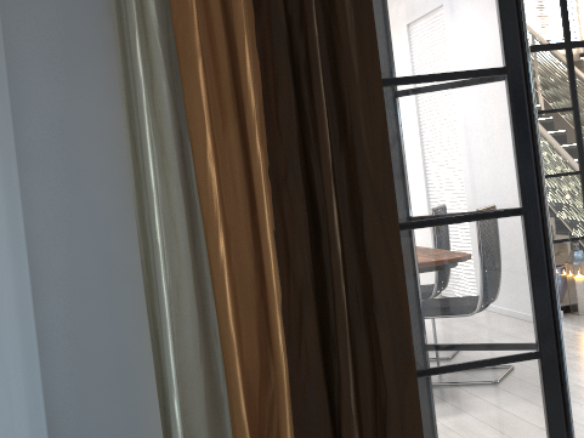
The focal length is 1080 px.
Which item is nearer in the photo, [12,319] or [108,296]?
[12,319]

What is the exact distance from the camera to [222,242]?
11.0 feet

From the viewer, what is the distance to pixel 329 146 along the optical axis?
3.37 metres

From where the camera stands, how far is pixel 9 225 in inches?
108

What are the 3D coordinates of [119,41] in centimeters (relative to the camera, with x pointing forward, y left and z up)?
(335, 54, 55)

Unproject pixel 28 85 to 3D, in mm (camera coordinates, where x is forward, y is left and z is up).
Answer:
(3351, 820, 416)

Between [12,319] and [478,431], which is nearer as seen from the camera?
[12,319]

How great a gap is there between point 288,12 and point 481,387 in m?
1.51

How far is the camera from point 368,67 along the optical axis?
339 centimetres

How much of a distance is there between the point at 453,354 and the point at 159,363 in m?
1.09

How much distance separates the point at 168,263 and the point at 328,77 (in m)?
0.78

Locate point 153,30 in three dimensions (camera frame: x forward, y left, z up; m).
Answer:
(3.35, 0.43, 0.59)

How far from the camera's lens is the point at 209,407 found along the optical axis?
3399mm

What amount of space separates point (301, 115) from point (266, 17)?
332mm

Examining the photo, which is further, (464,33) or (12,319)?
(464,33)

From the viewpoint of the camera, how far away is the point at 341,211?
3.43m

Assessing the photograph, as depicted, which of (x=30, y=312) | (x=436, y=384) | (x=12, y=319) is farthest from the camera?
(x=436, y=384)

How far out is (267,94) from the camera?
11.2 ft

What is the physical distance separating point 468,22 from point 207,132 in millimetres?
1120

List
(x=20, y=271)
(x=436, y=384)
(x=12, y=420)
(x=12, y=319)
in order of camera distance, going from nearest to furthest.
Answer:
(x=12, y=420), (x=12, y=319), (x=20, y=271), (x=436, y=384)

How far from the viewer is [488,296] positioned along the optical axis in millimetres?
3869

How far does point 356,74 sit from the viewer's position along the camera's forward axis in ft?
11.1

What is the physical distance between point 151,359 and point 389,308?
77cm
